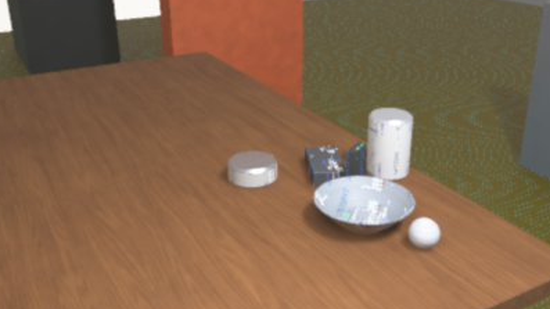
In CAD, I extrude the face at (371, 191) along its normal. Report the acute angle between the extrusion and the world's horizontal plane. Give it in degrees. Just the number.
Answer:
46
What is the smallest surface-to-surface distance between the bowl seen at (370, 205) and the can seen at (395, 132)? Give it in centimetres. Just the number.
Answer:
7.1
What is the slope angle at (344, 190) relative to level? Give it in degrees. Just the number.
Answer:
45
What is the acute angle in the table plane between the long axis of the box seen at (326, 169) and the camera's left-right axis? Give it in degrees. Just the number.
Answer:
85
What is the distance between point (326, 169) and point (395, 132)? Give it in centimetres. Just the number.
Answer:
13.1
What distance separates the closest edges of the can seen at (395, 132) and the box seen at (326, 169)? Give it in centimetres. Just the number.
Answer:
4.4
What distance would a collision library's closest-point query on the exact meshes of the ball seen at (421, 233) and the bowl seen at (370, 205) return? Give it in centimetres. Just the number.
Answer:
1.2
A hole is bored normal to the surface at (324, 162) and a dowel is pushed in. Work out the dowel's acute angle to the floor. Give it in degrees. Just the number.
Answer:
90
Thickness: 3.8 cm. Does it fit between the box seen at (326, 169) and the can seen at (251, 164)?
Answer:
yes
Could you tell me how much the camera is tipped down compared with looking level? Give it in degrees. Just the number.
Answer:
24
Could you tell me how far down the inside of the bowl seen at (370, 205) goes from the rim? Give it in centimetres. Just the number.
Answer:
3.5
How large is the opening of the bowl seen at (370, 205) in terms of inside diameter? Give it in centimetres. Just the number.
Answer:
14.6
